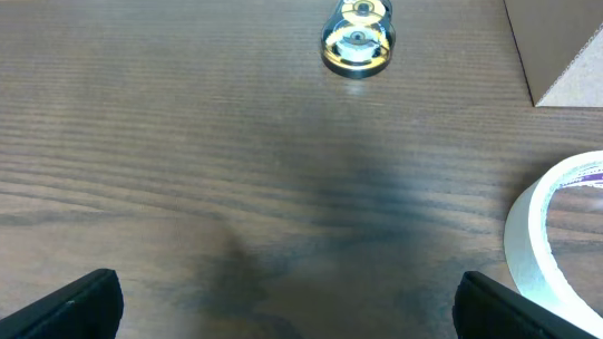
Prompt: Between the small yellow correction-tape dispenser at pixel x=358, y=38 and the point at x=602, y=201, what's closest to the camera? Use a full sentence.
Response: Between the small yellow correction-tape dispenser at pixel x=358, y=38 and the point at x=602, y=201, the one more in the foreground is the point at x=602, y=201.

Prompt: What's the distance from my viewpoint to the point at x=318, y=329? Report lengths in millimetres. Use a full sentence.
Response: The point at x=318, y=329 is at a depth of 164 mm.

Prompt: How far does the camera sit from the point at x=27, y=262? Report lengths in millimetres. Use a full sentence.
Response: The point at x=27, y=262 lies at roughly 184 mm from the camera.

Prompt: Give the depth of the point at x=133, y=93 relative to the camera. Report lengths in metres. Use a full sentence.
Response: The estimated depth of the point at x=133, y=93 from the camera is 0.233 m.

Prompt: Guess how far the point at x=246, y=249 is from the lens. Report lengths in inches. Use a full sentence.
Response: In this image, the depth of the point at x=246, y=249 is roughly 7.2 in.

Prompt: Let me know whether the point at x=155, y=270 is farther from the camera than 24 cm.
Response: No

